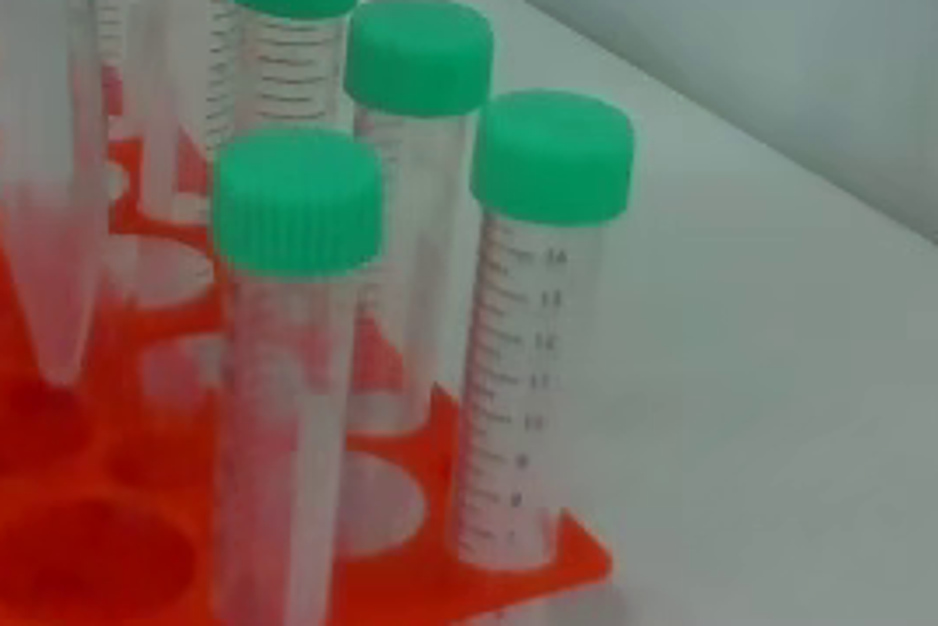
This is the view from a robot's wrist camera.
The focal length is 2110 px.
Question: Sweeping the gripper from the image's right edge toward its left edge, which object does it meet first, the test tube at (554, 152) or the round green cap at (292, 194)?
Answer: The test tube.

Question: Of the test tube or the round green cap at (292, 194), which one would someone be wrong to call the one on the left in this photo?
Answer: The test tube.

